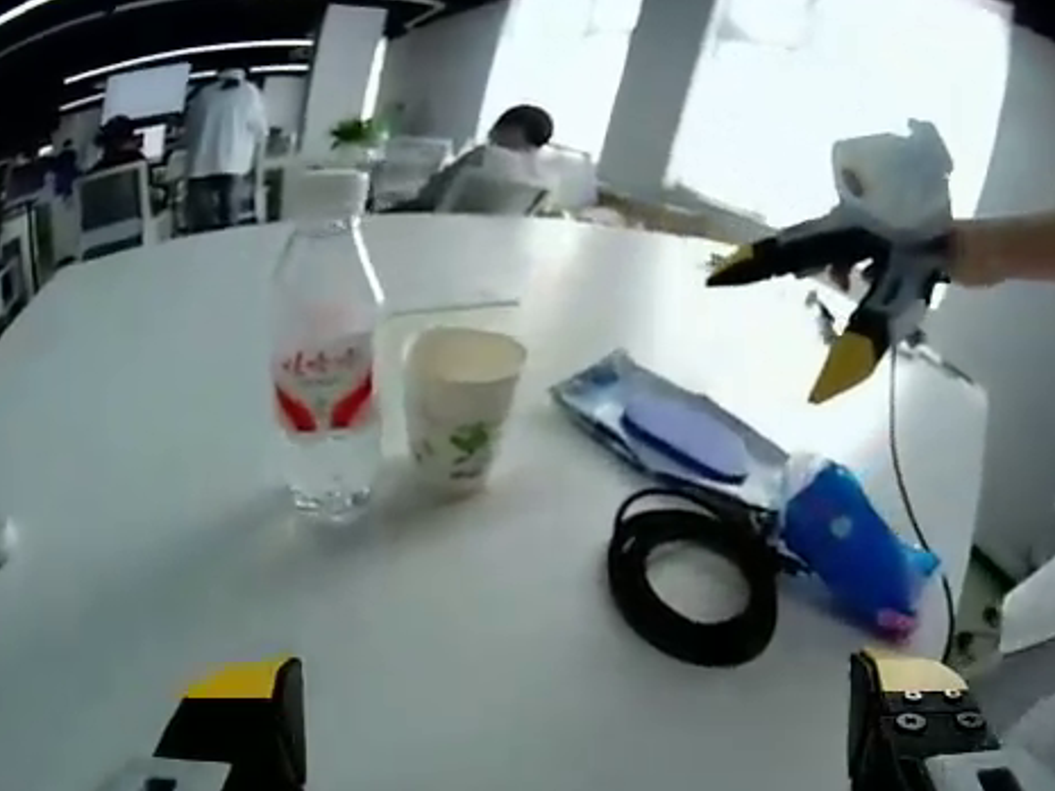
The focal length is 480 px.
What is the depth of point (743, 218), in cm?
225.1
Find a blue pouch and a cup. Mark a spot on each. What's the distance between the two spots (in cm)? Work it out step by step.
Blue pouch: pixel (874, 574), depth ≈ 25.2 cm
Cup: pixel (457, 363), depth ≈ 28.4 cm
Difference in the image plane ≈ 29.2 cm
Depth difference = 28.4 - 25.2 = 3.2 cm
Distance = √(difference in the image plane² + depth difference²) = √(29.2² + 3.2²) = 29.4 cm
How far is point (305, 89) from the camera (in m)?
3.600
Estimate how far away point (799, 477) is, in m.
0.284
